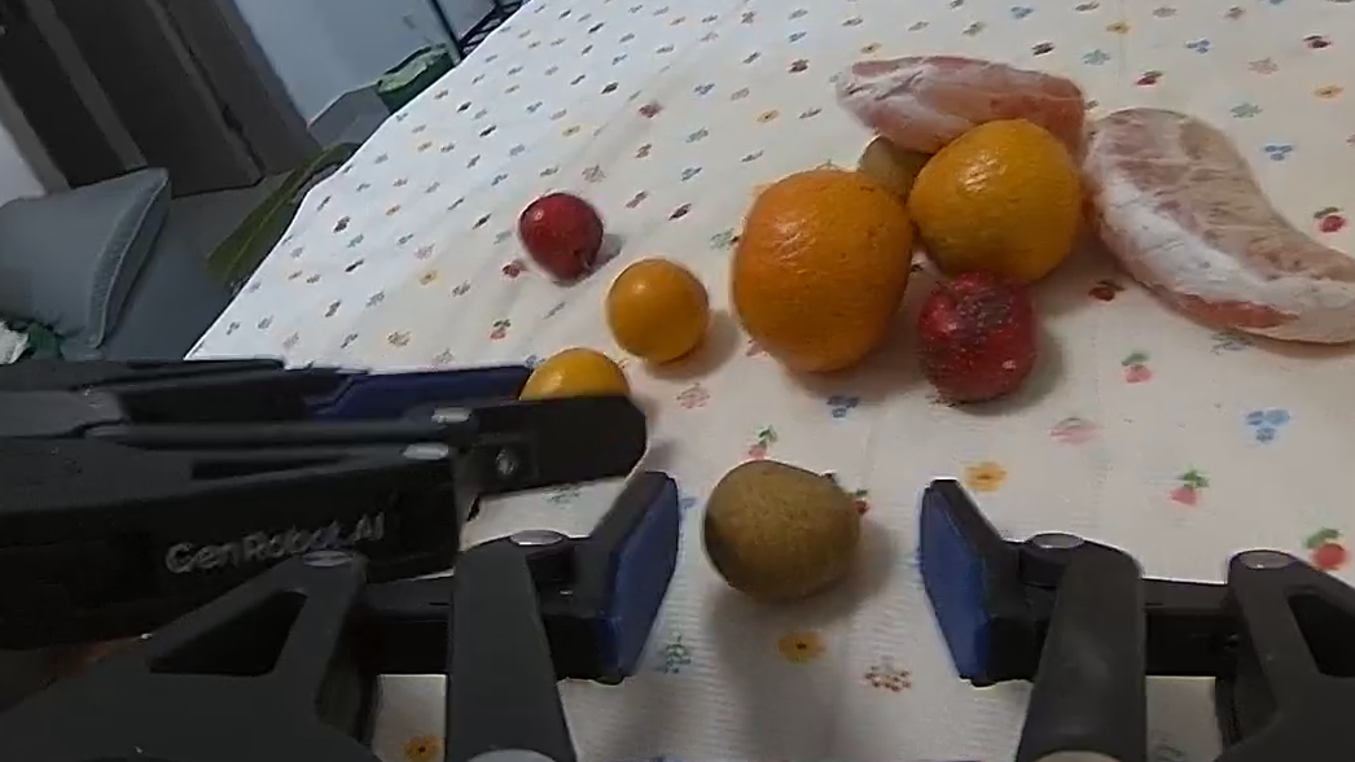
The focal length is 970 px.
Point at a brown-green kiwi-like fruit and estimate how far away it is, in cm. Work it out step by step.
Location: (780, 529)
Endpoints: (701, 515), (858, 554)
Size in the image = sqrt((858 - 701)**2 + (554 - 515)**2) = 162 px
Physical size ~ 2.8 cm
Depth = focal length * physical size / size in the image = 970 * 2.8 / 162 = 16.8 cm
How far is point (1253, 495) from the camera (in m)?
0.15
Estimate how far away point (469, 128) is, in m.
0.40
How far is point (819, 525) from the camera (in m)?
0.16
